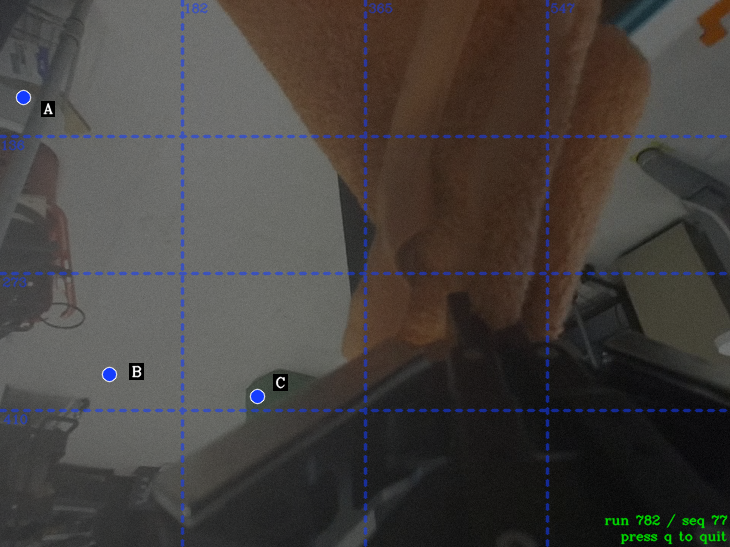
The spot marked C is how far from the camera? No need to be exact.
about 2.3 m

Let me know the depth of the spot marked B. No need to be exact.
about 2.2 m

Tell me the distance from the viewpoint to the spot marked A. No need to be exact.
about 1.0 m

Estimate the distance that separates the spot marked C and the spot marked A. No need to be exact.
about 1.5 m

